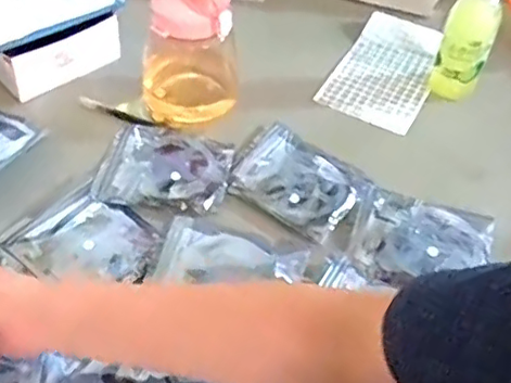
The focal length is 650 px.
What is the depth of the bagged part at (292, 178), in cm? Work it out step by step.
Edges: (239, 152), (355, 221)
Actual size ≈ 15.4 cm
Apparent size = sqrt((355 - 239)^2 + (221 - 152)^2) = 135 px
Depth = focal length * actual size / apparent size = 650 * 15.4 / 135 = 74.1 cm
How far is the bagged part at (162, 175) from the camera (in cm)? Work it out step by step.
Edges: (102, 159), (228, 184)
Actual size ≈ 14.7 cm
Apparent size = sqrt((228 - 102)^2 + (184 - 159)^2) = 128 px
Depth = focal length * actual size / apparent size = 650 * 14.7 / 128 = 74.6 cm
